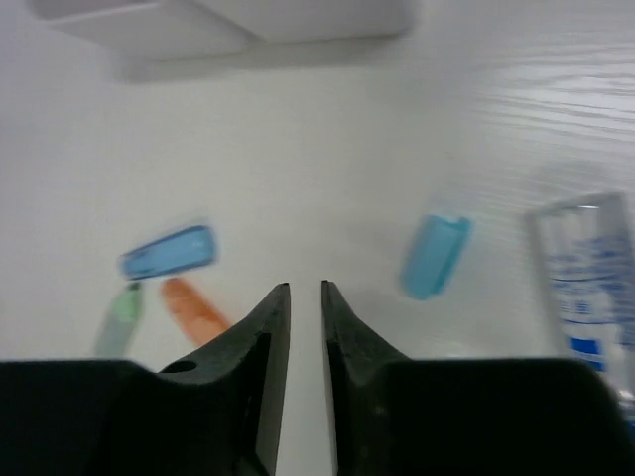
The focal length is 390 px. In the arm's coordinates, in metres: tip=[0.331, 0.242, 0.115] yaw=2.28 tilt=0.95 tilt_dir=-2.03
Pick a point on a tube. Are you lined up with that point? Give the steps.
Tube: pixel (583, 297)
Spot straight below the gripper: (378, 271)
Gap right in the picture ≈ 0.096 m
Gap up in the picture ≈ -0.009 m
Picture right, in the arm's axes = (cos(yaw), sin(yaw)) = (cos(2.28), sin(2.28)) = (-0.651, 0.759)
Picture up, in the arm's axes = (-sin(yaw), cos(yaw)) = (-0.759, -0.651)
Move = gap right * picture right + gap up * picture up = 0.096 * (-0.651, 0.759) + (-0.009) * (-0.759, -0.651) = (-0.056, 0.079) m
Goal = tip + move = (0.331, 0.242) + (-0.056, 0.079) = (0.275, 0.321) m
Distance to move = sqrt((-0.056)^2 + 0.079^2) = 0.097 m
Lined up (within 0.02 m)? 0.097 >= 0.02, so no
